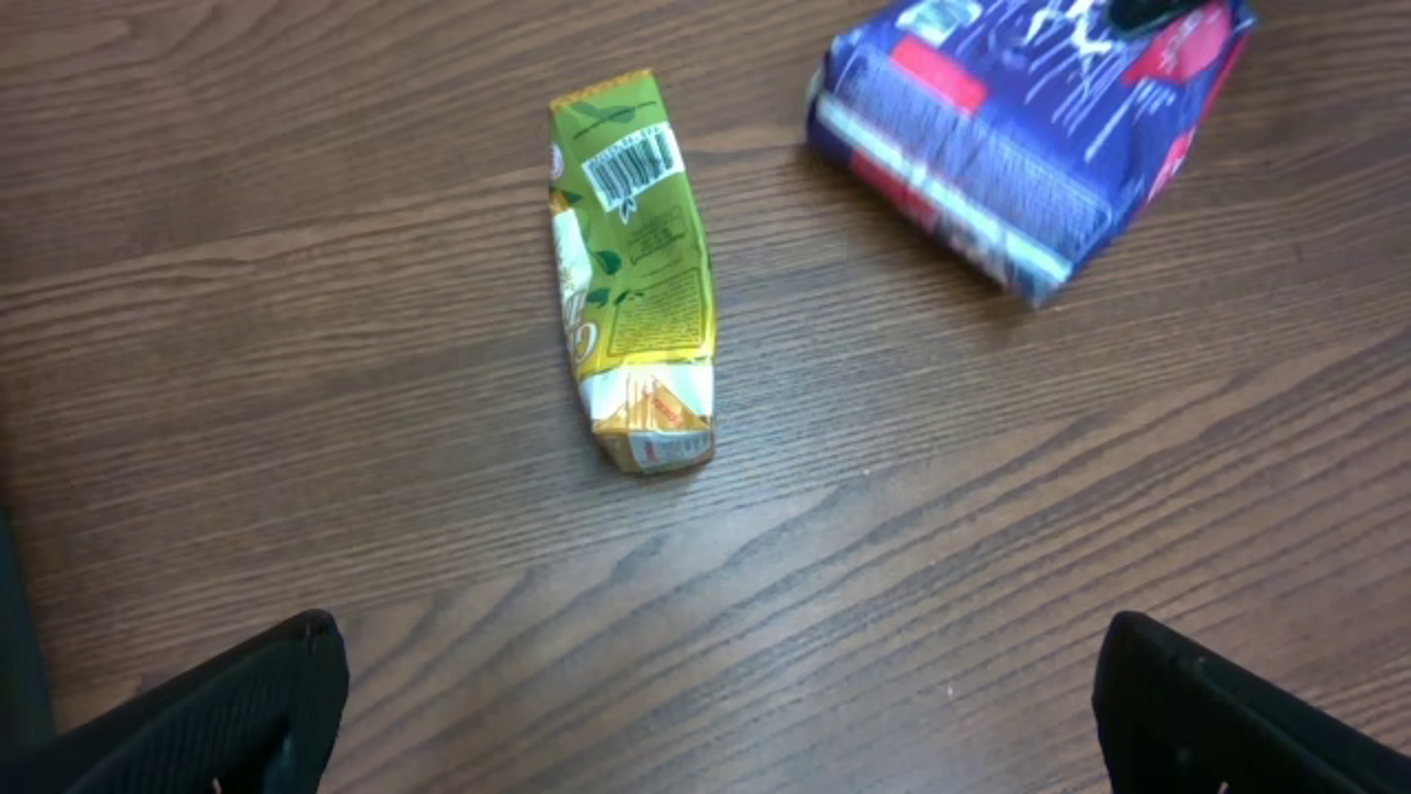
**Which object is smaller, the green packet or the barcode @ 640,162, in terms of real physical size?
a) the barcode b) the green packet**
a

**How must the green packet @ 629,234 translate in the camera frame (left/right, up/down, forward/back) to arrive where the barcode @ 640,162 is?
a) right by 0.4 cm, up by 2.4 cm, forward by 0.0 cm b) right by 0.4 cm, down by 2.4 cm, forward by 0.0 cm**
a

